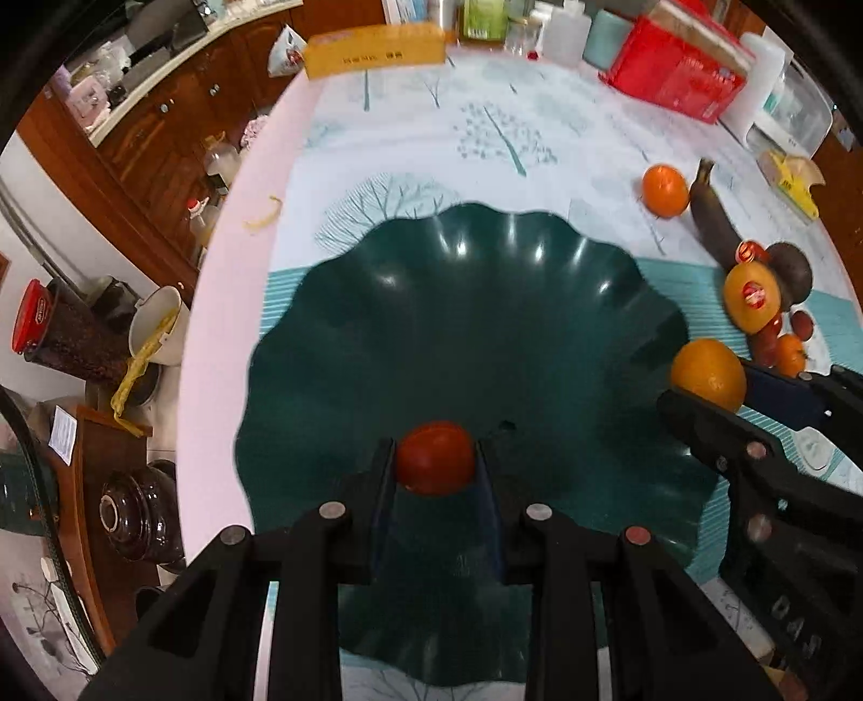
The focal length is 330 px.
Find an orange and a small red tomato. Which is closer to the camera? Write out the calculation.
Orange: at (663, 186), depth ≈ 18.0 cm
Small red tomato: at (436, 456), depth ≈ 10.4 cm
Compare the depths: 10.4 < 18.0
Answer: small red tomato
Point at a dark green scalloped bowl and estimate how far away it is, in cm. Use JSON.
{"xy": [478, 317], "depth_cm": 16.5}
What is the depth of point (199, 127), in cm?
87.0
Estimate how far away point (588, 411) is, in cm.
15.1
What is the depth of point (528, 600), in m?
0.119
